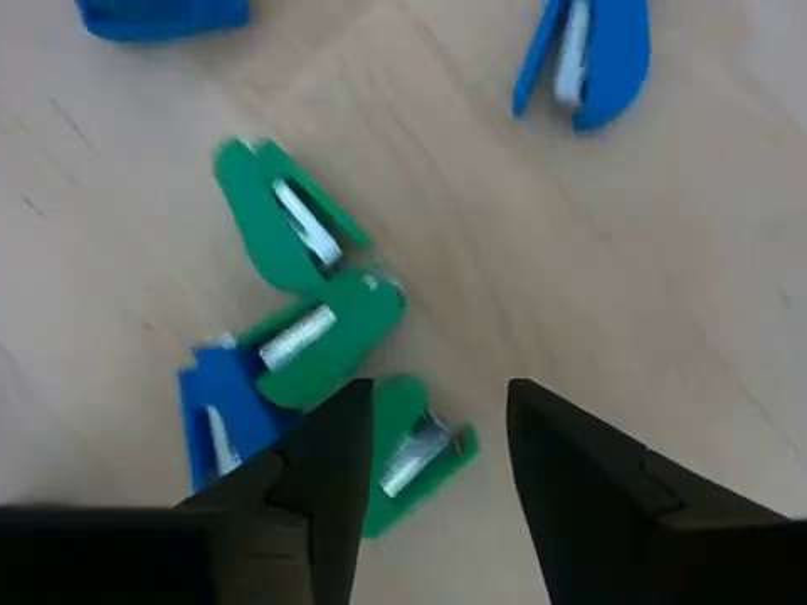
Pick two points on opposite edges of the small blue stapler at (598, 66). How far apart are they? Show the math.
True size ≈ 2.6 cm
Endpoints: (523, 66), (648, 66)
Size in pixels = 648 - 523 = 125 px
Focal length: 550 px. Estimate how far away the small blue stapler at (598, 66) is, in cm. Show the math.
Depth = focal length · true size / size in pixels = 550 · 2.6 / 125 = 11.4 cm
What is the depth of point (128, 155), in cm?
14.3
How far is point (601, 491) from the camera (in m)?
0.07
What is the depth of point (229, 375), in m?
0.13
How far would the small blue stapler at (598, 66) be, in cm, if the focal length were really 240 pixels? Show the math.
Depth = focal length · true size / size in pixels = 240 · 2.6 / 125 = 5.0 cm
